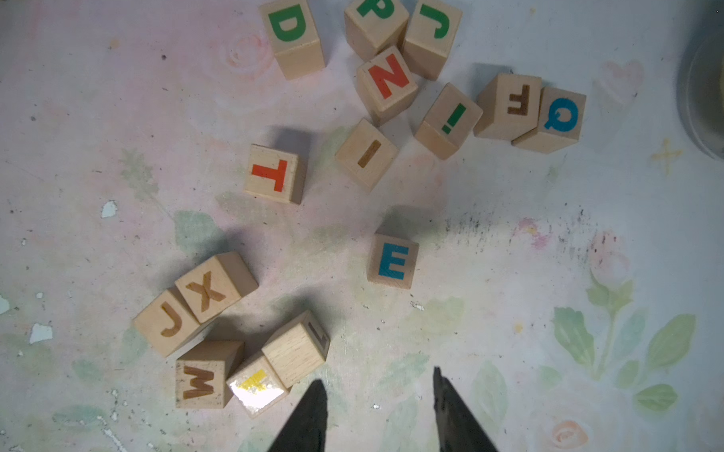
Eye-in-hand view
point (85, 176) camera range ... 19.5 centimetres
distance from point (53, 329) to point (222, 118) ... 18.3 centimetres
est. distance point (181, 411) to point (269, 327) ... 8.6 centimetres
